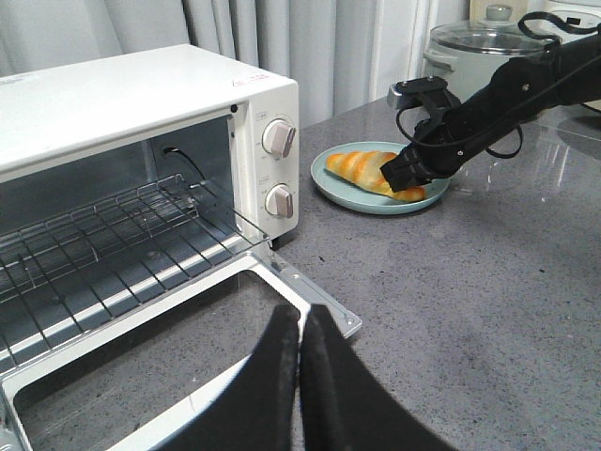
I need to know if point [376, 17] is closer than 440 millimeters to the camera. No.
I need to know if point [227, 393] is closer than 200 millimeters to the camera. Yes.
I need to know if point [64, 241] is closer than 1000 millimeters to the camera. Yes.
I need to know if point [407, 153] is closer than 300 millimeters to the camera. No.
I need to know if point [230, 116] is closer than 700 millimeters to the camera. Yes.
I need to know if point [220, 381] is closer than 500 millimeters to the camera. Yes.
